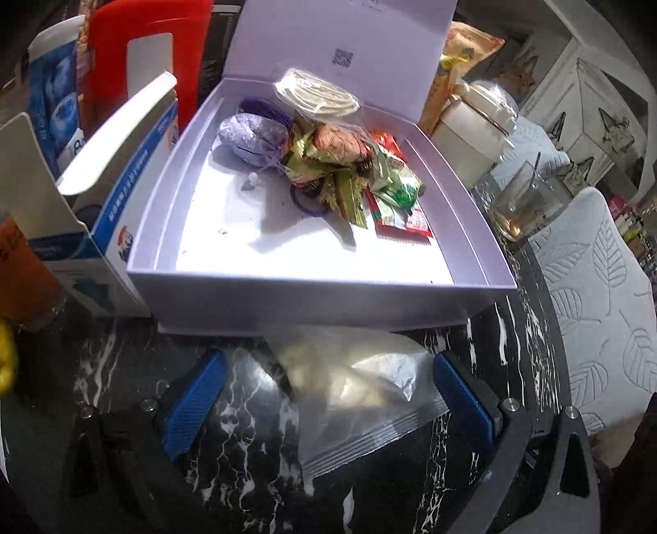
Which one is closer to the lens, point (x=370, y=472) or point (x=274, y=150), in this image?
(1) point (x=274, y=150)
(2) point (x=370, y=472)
2
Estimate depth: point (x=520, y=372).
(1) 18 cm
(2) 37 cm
1
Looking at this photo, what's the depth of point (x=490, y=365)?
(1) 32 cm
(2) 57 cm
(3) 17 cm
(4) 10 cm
3
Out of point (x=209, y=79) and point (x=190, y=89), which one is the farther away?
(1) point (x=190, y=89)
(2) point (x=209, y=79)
2
